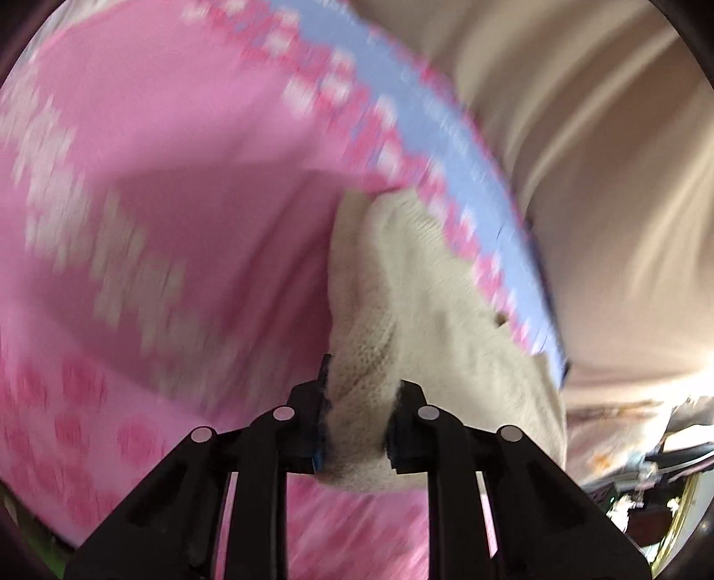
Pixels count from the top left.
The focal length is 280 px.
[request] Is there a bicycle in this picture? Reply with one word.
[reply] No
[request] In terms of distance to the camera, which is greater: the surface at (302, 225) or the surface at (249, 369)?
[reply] The surface at (302, 225)
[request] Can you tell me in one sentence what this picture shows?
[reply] A black two-fingered gripper is pinching a beige cloth above a pink and blue patterned fabric, with a larger tan fabric at the upper right.
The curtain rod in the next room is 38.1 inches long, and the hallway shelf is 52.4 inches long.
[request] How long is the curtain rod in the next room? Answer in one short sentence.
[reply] The curtain rod is 38.1 inches long.
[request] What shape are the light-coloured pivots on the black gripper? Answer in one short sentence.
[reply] They are round.
